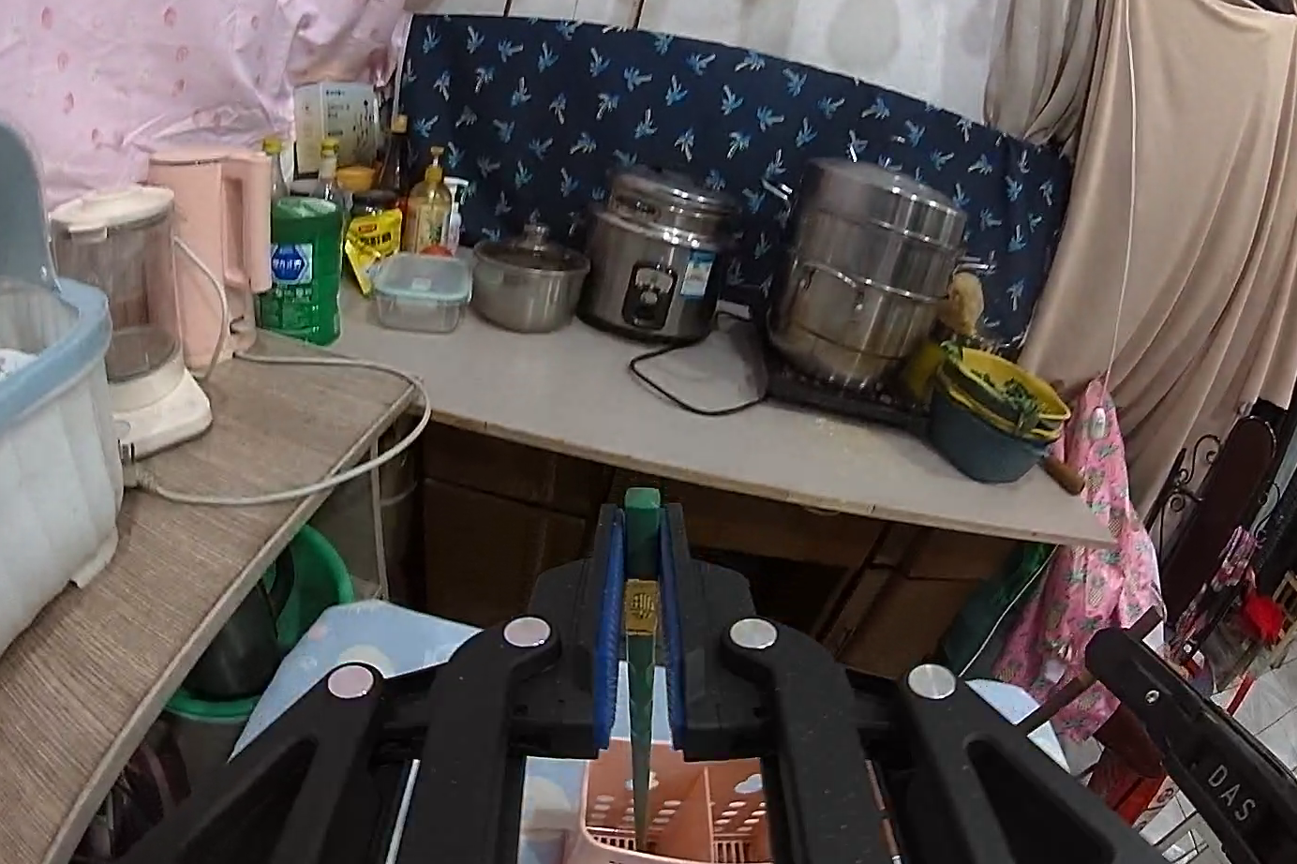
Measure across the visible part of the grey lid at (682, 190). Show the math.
Real size ~ 20.1 cm
Opposite edges: (613, 177), (735, 201)
Size in pixels = sqrt((735 - 613)**2 + (201 - 177)**2) = 124 px
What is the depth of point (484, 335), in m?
0.840
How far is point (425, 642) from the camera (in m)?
0.397
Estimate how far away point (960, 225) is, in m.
0.755
